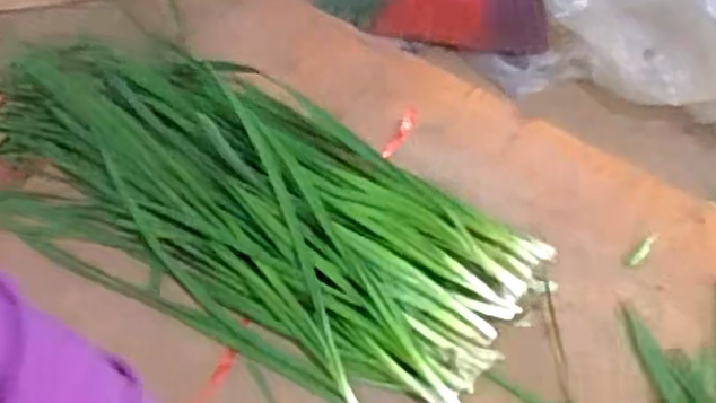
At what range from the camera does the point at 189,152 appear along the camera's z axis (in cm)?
60.9

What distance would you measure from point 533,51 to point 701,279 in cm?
63.2

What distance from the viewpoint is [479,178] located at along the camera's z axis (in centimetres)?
66.3

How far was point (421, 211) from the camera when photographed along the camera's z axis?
59.8 centimetres

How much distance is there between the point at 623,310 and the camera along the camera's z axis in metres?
0.609

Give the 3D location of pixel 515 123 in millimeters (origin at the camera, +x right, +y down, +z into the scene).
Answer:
(126, -62, 695)

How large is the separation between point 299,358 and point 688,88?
0.741 metres

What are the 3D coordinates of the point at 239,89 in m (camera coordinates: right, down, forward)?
(-0.092, -0.087, 0.667)

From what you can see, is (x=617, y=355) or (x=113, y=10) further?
(x=113, y=10)

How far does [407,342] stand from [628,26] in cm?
74.6

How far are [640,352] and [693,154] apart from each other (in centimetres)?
66.4

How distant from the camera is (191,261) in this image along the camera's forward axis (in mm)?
580

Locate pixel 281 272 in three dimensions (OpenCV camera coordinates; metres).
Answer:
(-0.050, 0.047, 0.556)

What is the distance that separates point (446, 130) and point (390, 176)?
94mm

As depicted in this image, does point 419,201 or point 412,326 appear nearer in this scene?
point 412,326

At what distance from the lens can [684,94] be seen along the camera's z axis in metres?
1.101

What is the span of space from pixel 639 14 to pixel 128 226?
2.566 ft

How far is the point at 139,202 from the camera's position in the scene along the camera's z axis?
23.47 inches

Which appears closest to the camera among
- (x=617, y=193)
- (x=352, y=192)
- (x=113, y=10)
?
(x=352, y=192)

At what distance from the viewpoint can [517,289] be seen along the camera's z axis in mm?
575

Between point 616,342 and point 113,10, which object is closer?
point 616,342

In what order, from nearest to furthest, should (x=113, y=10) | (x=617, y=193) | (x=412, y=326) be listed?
1. (x=412, y=326)
2. (x=617, y=193)
3. (x=113, y=10)

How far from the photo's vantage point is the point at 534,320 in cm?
59.7
